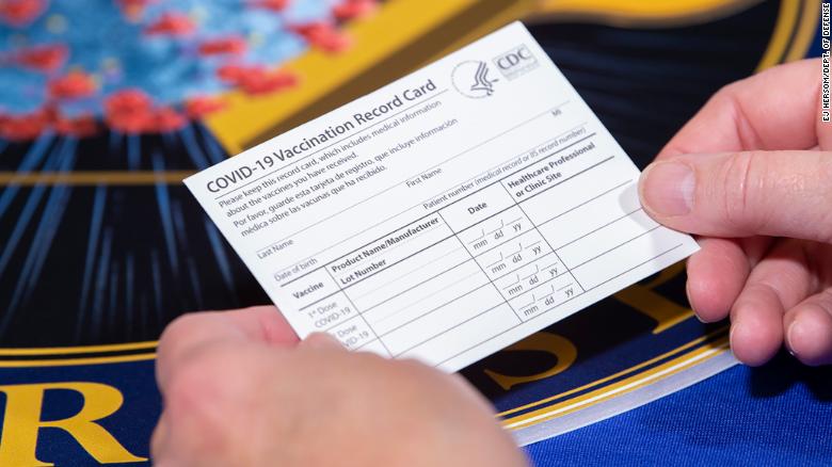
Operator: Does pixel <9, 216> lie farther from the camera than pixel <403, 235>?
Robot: Yes.
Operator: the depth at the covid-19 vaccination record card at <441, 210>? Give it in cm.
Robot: ~38.0 cm.
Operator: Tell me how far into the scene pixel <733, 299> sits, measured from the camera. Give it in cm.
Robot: ~39.2 cm.
